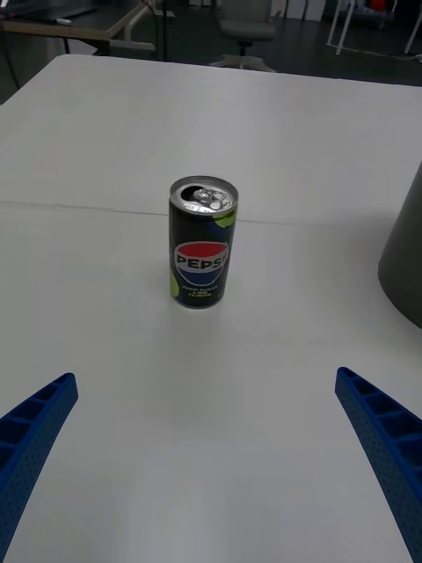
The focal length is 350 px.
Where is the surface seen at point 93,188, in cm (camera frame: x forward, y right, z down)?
(43.0, -14.5, -11.8)

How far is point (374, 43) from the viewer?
4343mm

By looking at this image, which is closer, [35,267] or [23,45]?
[35,267]

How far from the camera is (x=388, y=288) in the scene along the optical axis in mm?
341

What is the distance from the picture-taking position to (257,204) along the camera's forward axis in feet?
1.432

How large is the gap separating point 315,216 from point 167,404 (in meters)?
0.295

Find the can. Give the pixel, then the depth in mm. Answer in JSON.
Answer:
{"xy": [202, 243], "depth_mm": 255}

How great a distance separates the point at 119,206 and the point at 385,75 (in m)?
4.298

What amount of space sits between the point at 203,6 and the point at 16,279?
623.8cm

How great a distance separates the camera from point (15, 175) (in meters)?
0.434

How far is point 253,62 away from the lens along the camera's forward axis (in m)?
3.088

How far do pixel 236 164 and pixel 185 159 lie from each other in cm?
7.5

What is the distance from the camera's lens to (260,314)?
1.027ft

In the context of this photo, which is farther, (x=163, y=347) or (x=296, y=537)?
(x=163, y=347)

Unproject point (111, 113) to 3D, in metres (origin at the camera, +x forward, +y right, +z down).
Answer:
(0.591, -0.170, -0.292)

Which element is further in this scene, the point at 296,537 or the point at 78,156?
the point at 78,156

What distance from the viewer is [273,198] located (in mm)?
449

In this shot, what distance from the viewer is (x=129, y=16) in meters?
1.537
